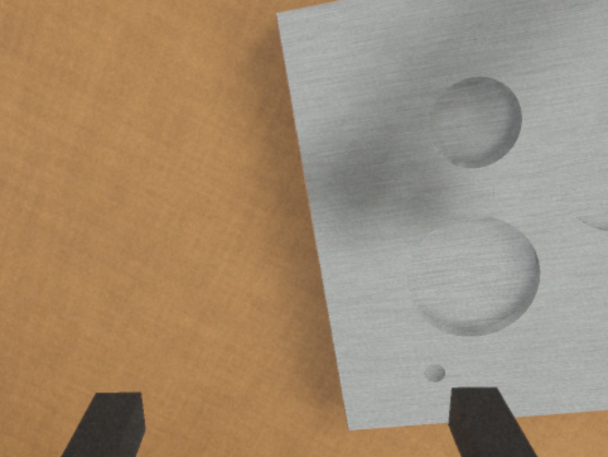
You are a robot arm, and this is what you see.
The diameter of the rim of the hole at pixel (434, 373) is 0.7 cm.
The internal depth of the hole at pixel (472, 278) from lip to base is 0.6 cm.
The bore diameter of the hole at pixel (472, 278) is 4.4 cm.
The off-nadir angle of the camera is 18 deg.
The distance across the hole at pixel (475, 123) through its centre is 2.8 cm.
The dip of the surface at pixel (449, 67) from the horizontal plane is 0 deg.
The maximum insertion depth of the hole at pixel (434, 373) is 0.3 cm.
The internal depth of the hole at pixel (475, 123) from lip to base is 0.9 cm.
